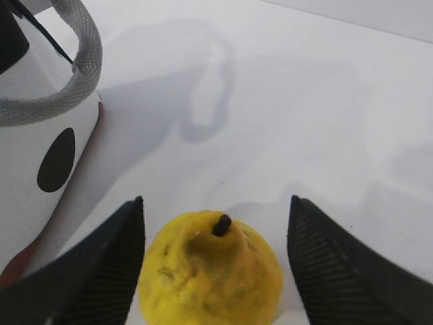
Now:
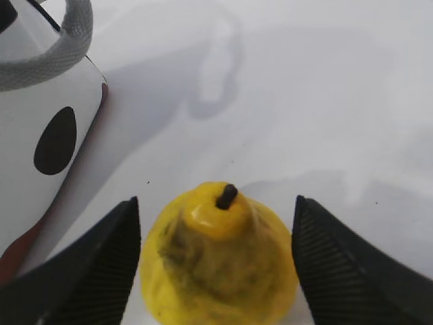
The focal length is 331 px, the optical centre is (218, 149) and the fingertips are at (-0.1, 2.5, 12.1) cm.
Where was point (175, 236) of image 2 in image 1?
[174, 257]
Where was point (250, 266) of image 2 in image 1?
[239, 284]
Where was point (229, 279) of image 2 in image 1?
[221, 295]
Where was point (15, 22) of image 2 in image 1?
[27, 53]
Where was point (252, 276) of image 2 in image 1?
[240, 293]
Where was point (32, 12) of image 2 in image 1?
[43, 41]
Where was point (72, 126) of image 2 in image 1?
[72, 145]
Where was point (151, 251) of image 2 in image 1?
[151, 269]
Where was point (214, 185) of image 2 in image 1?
[210, 214]
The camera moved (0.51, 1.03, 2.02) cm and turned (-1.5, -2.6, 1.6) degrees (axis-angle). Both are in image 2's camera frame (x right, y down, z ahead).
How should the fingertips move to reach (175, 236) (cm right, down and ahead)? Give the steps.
Match in image 1: (174, 257)
Lens distortion: small
Without the rotation = (174, 257) rotated by (1.5, 2.6, -1.6) degrees = (192, 248)
Shift in x = 192 - 175 = 17 px
Pixels from centre = 192 - 218 = -26 px
Depth = (focal length · move right - pixels from centre · move ahead) / shift = (331 · 0.51 - (-26) · 2.02) / 17 = (168.81 - (-52.52)) / 17 = 221.33 / 17 = 13.0 cm
Right of the camera = (x - centre x) · depth / focal length = (175 - 218) · 13.0 / 331 = -1.7 cm
Down from the camera = (y - centre y) · depth / focal length = (236 - 149) · 13.0 / 331 = 3.4 cm
Offset = (right, down, depth) - fingertips = (-1.7, 3.4, 13.0) - (-0.1, 2.5, 12.1) = (-1.6, 0.9, 0.9) cm
Would closing now pinch that exact spot? maybe
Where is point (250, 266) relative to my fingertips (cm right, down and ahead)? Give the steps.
Match in image 1: (239, 284)
Lens distortion: small
Without the rotation = (239, 284) rotated by (1.5, 2.6, -1.6) degrees = (257, 274)
Shift in y = 274 - 266 = 8 px, too small to triangulate
Depth ≈ 11.6 cm
Right of the camera = (x - centre x) · depth / focal length = (250 - 218) · 11.6 / 331 = 1.1 cm
Down from the camera = (y - centre y) · depth / focal length = (266 - 149) · 11.6 / 331 = 4.1 cm
Offset = (right, down, depth) - fingertips = (1.1, 4.1, 11.6) - (-0.1, 2.5, 12.1) = (1.2, 1.6, -0.5) cm
Would closing now pinch that exact spot? maybe
